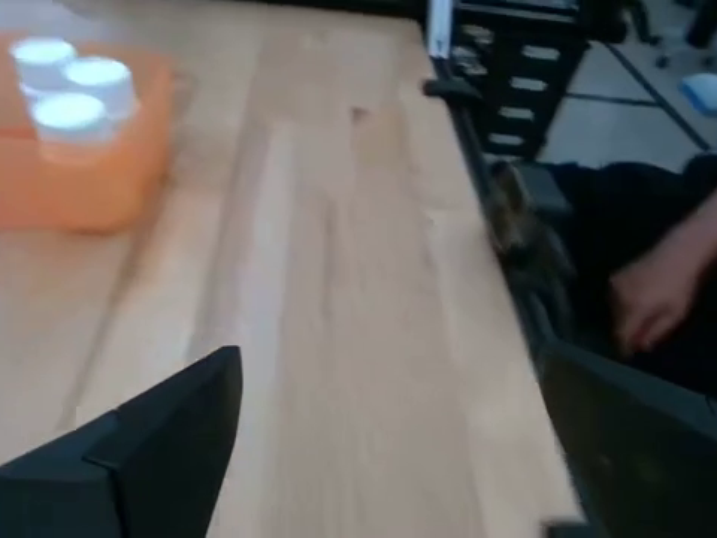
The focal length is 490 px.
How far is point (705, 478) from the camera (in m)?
0.063
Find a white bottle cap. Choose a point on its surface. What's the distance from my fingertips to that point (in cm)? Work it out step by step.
Where the fingertips would meet: pixel (388, 359), depth: about 11.0 cm
White bottle cap: pixel (97, 75), depth: about 28.0 cm
Forward = object depth - fingertip depth = 28.0 - 11.0 = 17.0 cm
Right of the fingertips: about -15.3 cm
Down from the fingertips: about -13.5 cm
Straight-line distance = sqrt(forward^2 + right^2 + down^2) = sqrt(17.0^2 + (-15.3)^2 + (-13.5)^2) = 26.6 cm
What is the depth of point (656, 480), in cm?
7.2
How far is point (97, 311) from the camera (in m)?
0.254
